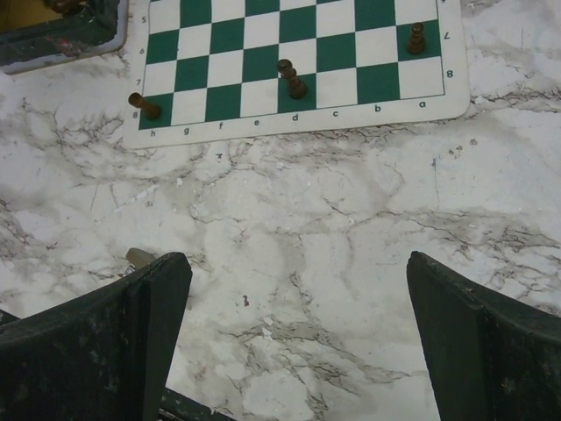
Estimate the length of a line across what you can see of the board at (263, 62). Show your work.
True size ≈ 33.0 cm
Edge pixels: (132, 75), (464, 44)
Apparent size = √((464 - 132)² + (75 - 44)²) = 333 px
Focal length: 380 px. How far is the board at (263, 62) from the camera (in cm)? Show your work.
Depth = focal length × true size / apparent size = 380 × 33.0 / 333 = 37.7 cm
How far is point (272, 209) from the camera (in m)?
0.338
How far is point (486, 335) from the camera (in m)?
0.083
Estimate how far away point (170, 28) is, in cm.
40.3
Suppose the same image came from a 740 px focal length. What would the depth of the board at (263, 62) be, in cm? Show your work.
Depth = focal length × true size / apparent size = 740 × 33.0 / 333 = 73.3 cm
